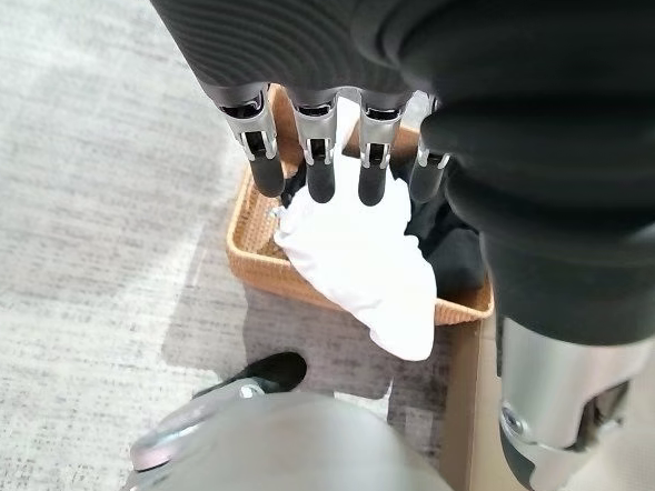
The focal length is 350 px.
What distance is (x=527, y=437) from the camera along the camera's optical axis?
0.245ft

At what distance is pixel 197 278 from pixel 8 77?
52.2 centimetres

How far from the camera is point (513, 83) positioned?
48mm

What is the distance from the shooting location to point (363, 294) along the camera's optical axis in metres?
0.41

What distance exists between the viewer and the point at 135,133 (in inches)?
27.11

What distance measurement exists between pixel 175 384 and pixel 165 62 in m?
0.64

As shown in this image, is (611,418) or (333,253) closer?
(611,418)

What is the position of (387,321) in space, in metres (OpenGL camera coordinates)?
(0.074, -0.094, -0.410)

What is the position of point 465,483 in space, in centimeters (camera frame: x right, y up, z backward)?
(17.2, -29.7, -40.2)

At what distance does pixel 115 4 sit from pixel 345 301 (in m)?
0.82

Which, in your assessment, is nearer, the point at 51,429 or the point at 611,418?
the point at 611,418

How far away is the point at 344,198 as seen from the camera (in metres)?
0.44

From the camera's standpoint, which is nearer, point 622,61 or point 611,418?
point 622,61

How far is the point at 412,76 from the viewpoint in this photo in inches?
2.51

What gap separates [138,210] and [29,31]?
1.445 ft

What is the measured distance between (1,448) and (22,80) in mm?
635

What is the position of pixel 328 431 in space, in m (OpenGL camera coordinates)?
(0.001, -0.117, -0.207)

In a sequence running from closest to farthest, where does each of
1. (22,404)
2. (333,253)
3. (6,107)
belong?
1. (333,253)
2. (22,404)
3. (6,107)

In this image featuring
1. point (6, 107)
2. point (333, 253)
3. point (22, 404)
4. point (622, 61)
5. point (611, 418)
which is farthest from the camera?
point (6, 107)

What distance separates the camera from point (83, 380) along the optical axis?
528mm

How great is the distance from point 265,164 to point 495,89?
0.12 metres

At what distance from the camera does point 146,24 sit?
779 mm

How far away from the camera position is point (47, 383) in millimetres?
518
